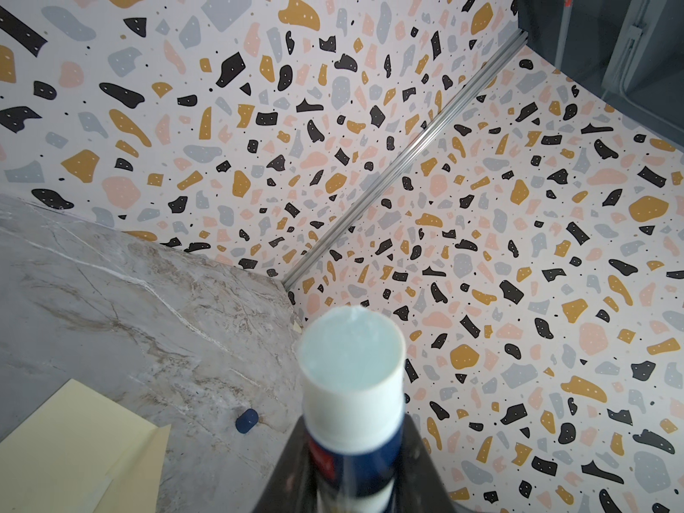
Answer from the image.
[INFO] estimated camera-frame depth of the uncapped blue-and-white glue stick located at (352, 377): 5.6 cm.
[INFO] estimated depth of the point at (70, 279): 42.5 cm.
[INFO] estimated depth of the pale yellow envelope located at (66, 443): 29.8 cm.
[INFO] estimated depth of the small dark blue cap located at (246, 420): 44.6 cm.
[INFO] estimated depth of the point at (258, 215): 73.5 cm.
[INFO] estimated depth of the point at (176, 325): 50.2 cm.
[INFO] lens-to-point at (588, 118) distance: 67.4 cm.
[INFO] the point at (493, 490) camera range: 57.4 cm.
